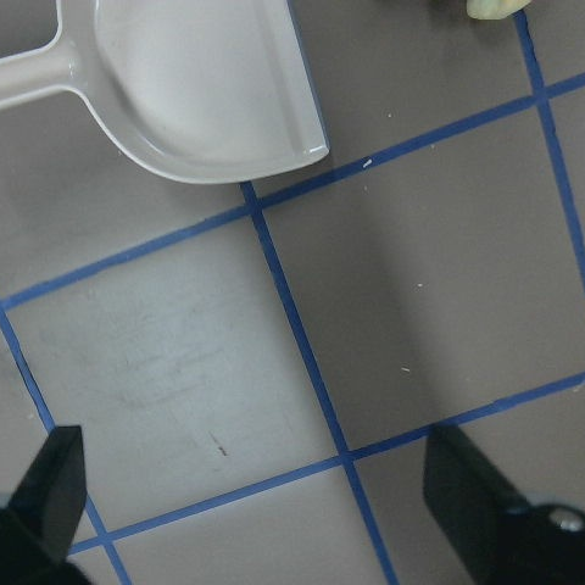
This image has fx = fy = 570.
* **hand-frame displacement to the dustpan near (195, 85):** 3.4 centimetres left, 13.7 centimetres up and 32.3 centimetres forward
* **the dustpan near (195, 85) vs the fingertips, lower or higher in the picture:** higher
